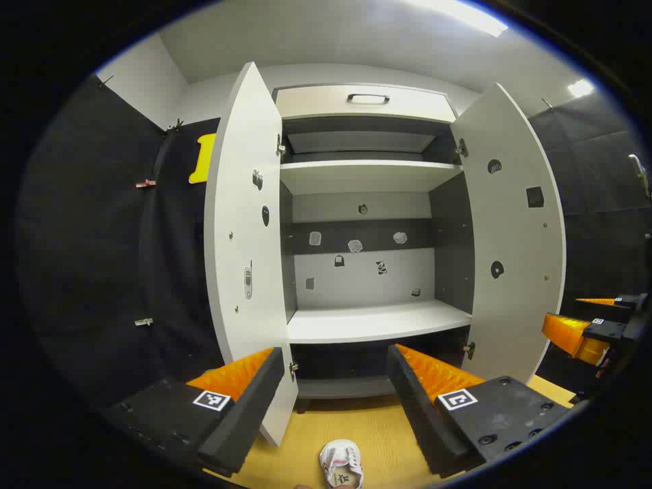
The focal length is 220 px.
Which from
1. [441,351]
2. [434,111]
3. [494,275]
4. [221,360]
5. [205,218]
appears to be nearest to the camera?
[205,218]

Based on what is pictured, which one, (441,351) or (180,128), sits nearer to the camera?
(441,351)

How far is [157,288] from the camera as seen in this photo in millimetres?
763

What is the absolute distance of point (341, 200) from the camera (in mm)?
735

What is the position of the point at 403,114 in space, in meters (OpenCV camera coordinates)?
(0.208, -0.404, 0.463)

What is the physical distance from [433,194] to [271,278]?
626mm

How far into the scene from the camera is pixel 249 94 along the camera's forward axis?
251mm

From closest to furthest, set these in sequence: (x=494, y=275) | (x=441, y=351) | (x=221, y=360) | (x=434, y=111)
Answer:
(x=494, y=275) → (x=434, y=111) → (x=441, y=351) → (x=221, y=360)

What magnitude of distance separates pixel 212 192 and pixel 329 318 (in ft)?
1.610

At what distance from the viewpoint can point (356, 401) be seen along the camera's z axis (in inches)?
19.25

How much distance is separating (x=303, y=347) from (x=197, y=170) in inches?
37.95

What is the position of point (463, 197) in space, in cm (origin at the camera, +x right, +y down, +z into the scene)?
(36.6, -14.2, 48.4)

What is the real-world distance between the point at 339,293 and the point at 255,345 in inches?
18.27

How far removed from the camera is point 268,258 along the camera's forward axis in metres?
0.386

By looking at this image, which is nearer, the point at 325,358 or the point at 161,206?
the point at 325,358

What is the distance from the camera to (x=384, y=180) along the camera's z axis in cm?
61.4

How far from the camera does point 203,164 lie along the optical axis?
819 mm

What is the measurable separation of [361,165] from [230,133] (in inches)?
14.13

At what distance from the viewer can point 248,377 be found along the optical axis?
0.320ft

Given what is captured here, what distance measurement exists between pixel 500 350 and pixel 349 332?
0.348 metres

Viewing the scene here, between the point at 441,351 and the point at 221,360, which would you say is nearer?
the point at 441,351

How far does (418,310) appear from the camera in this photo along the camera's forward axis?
57.0 centimetres

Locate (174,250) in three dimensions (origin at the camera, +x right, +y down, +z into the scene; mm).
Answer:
(-667, 31, 782)
